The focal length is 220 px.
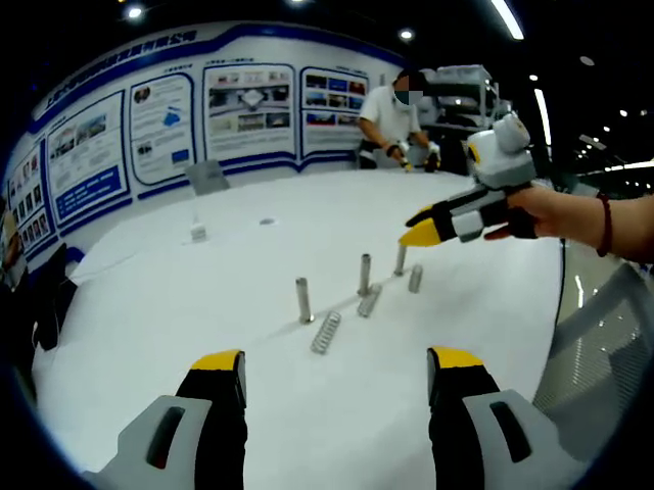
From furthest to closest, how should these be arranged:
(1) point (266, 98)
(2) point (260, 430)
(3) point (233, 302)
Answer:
(1) point (266, 98) > (3) point (233, 302) > (2) point (260, 430)

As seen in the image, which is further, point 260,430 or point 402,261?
point 402,261

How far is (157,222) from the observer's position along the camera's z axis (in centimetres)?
59.0

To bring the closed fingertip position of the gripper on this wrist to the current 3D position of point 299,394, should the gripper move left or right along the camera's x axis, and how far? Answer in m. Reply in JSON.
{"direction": "left", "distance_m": 0.032}

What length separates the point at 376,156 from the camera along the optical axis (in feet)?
4.77

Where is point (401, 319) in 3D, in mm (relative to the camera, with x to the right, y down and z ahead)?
(82, 82, 240)

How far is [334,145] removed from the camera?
2.39 m

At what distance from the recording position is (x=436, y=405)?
2.58 inches

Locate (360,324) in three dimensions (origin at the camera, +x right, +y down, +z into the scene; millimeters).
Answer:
(32, 85, 238)

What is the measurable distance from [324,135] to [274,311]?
2.45m

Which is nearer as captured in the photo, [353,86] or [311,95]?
[311,95]

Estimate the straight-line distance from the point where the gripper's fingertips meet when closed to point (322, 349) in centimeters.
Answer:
9.8

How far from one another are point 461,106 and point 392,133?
8.647 feet

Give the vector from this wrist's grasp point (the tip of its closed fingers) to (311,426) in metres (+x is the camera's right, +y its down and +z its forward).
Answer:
(-0.021, 0.084, 0.016)

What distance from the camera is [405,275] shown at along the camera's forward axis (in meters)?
0.32

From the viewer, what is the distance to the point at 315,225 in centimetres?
50.0

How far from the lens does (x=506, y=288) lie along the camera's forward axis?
0.882 feet

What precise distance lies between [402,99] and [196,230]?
5.039 ft

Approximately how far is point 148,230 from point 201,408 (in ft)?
2.42

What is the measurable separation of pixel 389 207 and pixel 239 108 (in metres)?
1.93

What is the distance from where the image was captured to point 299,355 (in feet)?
0.65

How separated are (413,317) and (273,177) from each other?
2252 millimetres

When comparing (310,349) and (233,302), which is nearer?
(310,349)

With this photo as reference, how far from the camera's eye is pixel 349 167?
2.66 metres

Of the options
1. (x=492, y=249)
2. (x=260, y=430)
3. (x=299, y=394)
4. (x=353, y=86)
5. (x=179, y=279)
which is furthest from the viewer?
(x=353, y=86)

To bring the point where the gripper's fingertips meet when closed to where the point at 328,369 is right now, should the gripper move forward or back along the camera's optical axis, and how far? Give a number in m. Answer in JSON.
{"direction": "forward", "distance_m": 0.069}

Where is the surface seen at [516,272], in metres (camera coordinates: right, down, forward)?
(0.357, 0.042, 0.306)
